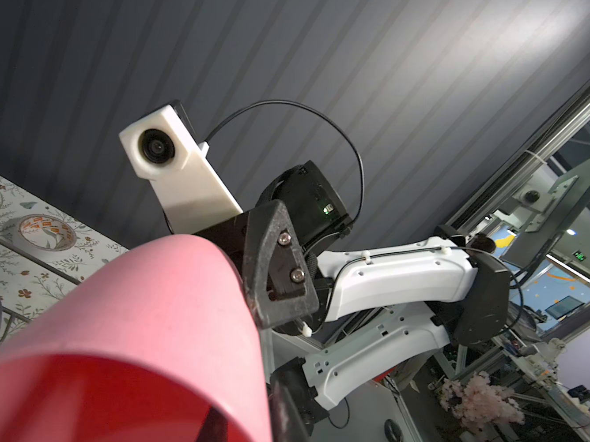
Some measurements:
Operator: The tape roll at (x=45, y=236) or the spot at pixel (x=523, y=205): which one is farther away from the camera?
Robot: I think the spot at pixel (x=523, y=205).
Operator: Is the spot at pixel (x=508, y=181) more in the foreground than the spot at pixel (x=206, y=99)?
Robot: no
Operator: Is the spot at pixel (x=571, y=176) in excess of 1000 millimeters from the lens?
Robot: no
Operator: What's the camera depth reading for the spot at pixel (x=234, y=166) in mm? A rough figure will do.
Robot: It's roughly 611 millimeters from the lens.
